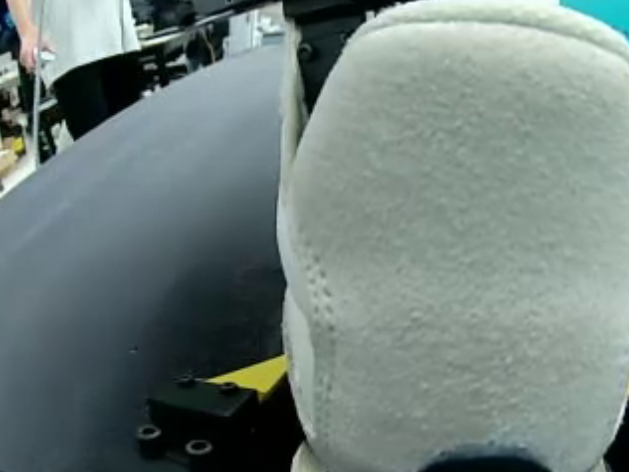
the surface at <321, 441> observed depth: 7.0 centimetres
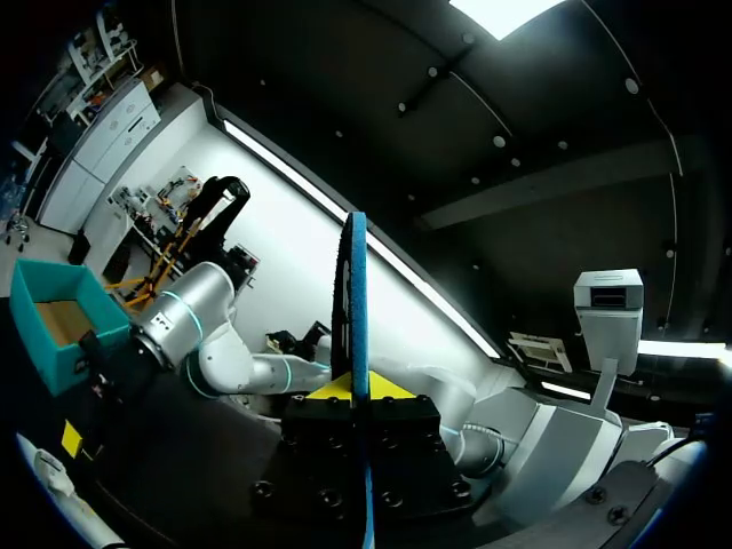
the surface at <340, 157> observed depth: 291.8 centimetres
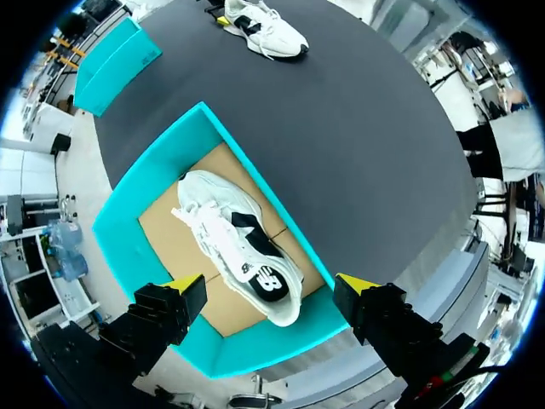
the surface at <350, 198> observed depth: 33.6 centimetres
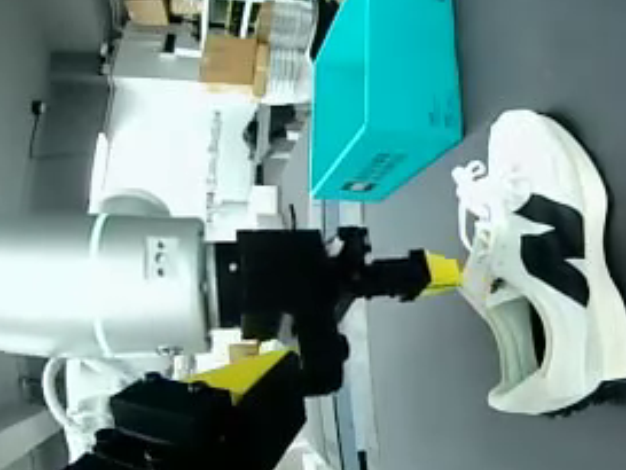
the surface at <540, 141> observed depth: 39.1 centimetres
